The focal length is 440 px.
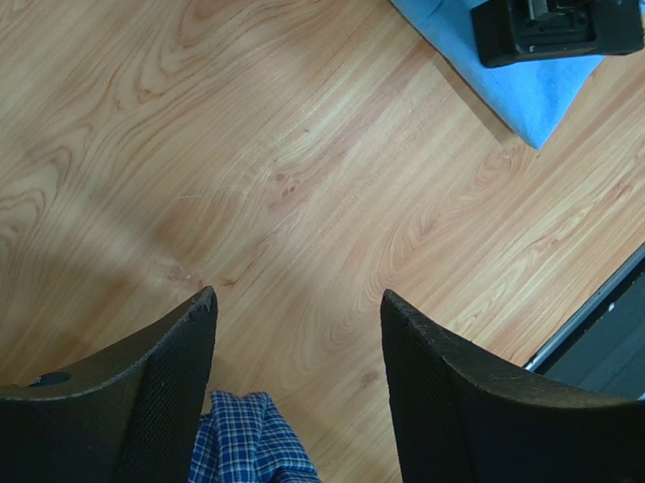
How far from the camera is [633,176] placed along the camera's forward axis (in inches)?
14.41

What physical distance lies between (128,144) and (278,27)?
111 mm

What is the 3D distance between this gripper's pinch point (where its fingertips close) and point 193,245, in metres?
0.149

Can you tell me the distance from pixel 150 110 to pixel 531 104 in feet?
0.762

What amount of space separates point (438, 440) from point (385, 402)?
0.294 meters

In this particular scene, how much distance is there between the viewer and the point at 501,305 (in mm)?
367

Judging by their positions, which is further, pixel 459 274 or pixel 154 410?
pixel 459 274

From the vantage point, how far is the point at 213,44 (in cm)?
24.6

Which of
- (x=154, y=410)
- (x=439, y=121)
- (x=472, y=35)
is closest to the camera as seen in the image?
(x=154, y=410)

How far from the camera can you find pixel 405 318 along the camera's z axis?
0.115m

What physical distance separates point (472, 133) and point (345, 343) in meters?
0.178

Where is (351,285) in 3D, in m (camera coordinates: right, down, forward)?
(0.020, 0.032, 0.319)

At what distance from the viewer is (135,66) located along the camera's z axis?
23.7 cm

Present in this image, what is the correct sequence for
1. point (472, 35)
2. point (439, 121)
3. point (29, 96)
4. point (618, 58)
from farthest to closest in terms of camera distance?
point (618, 58) > point (439, 121) > point (472, 35) > point (29, 96)

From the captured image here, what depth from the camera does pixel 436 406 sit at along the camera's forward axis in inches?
3.44

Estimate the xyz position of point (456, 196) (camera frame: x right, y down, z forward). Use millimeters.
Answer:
(97, -33, 323)

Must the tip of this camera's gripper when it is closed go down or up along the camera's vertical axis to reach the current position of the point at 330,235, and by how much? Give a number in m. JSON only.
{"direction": "up", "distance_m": 0.025}

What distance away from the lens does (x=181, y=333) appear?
102 mm

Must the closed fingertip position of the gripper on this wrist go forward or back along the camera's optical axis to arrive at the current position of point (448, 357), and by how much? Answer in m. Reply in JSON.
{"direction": "back", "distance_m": 0.059}

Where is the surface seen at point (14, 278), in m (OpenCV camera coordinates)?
(-0.185, 0.022, 0.250)

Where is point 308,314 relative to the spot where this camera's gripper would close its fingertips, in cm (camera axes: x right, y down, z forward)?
(-0.2, 3.3, 16.7)

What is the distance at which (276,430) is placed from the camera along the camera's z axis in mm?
237

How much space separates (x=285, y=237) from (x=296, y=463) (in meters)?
0.138

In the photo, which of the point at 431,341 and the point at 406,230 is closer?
the point at 431,341

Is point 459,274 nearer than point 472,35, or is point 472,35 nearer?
point 472,35

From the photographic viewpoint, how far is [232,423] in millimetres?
212

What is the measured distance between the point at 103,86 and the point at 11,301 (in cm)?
14.1
